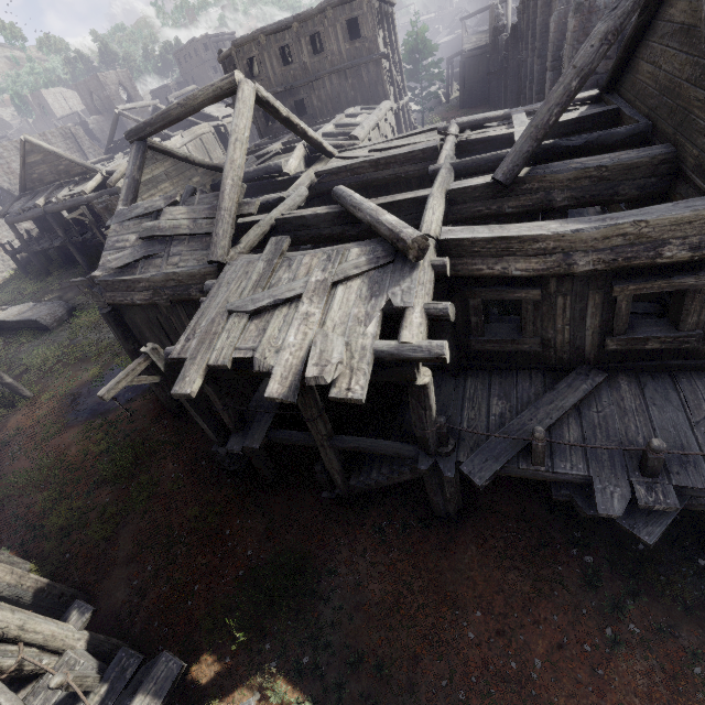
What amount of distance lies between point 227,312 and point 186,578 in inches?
267

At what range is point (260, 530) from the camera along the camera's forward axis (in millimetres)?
9117

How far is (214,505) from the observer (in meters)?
10.0

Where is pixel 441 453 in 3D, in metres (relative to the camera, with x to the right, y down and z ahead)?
(1.64, 1.87, 6.53)

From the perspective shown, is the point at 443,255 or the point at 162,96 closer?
the point at 443,255

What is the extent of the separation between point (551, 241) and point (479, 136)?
6.71 metres

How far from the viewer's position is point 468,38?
1550 inches

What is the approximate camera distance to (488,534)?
7.70m

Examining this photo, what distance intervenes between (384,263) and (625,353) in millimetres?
4862

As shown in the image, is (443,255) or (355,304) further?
(443,255)

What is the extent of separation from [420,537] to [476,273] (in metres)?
5.91

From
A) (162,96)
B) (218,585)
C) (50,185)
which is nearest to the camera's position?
(218,585)

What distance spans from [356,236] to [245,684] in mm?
9989

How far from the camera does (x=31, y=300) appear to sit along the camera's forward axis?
2603cm

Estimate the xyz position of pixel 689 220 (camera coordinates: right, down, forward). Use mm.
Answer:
(4822, -1886, 5051)

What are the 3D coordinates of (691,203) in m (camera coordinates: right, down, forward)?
(4.92, -2.17, 5.12)

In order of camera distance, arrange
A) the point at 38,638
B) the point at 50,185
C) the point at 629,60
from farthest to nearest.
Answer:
the point at 50,185, the point at 629,60, the point at 38,638

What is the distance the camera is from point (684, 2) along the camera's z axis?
6340mm

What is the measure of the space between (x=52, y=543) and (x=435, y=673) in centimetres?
1073

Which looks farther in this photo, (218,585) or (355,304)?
(218,585)

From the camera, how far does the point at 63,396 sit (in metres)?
15.5

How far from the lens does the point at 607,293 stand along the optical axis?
239 inches

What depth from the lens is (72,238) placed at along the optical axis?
26.0 m
